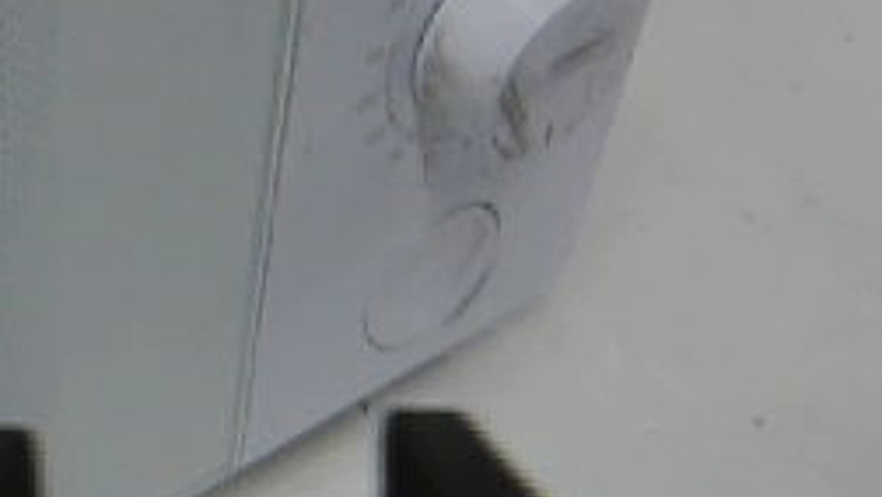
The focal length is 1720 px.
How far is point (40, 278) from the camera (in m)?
0.26
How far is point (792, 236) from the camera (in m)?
0.43
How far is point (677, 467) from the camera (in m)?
0.37
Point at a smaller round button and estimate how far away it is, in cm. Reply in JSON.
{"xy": [439, 274], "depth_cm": 34.9}
